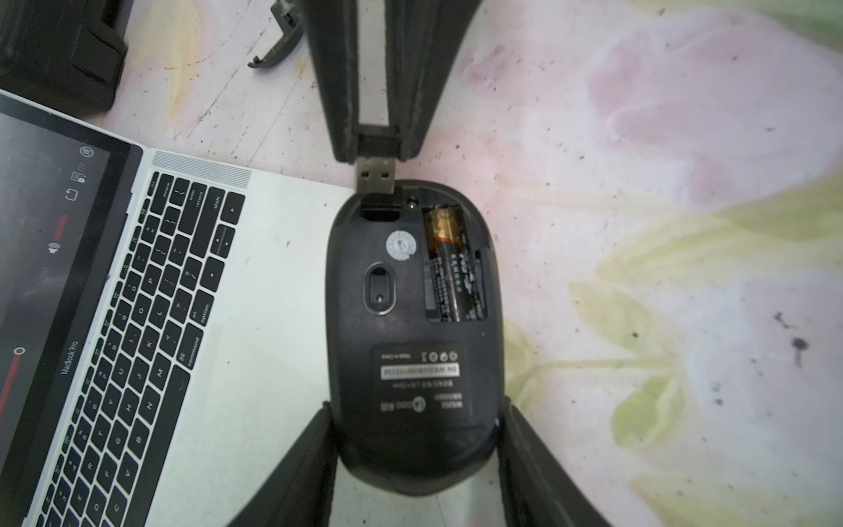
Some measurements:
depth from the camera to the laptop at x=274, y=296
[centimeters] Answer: 15.1cm.
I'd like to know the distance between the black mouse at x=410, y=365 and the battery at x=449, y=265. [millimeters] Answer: 31mm.
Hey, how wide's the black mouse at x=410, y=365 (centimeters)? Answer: 5.3cm.
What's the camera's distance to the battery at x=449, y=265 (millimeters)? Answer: 93mm.
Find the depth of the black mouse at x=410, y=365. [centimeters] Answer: 8.5cm.
